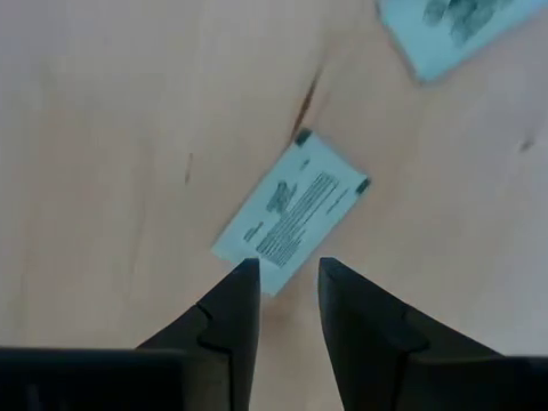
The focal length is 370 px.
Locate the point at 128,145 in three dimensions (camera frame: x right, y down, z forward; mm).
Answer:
(-59, -24, 145)

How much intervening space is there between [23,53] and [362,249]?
0.515 feet

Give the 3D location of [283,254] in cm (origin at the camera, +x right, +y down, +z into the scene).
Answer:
(0.4, 2.1, 15.8)

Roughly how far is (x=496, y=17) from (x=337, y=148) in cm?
7.4

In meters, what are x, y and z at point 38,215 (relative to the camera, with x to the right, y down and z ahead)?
(-0.100, 0.004, 0.148)

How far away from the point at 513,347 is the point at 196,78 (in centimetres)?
18.4

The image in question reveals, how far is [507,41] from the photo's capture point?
146 millimetres

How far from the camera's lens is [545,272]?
0.556ft

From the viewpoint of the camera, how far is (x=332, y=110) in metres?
0.15

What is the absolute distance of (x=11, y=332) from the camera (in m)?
0.16

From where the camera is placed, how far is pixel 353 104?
0.15m

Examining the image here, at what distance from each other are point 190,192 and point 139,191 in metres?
0.02

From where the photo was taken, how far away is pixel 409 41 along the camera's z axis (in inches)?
5.65

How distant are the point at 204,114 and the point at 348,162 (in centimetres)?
6.1

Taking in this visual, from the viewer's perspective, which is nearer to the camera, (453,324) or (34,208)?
(34,208)

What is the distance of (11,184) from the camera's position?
5.68 inches

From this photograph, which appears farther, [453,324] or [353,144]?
[453,324]

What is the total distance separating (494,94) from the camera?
0.15 metres

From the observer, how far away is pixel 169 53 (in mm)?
138

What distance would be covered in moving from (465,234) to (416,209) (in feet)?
0.08
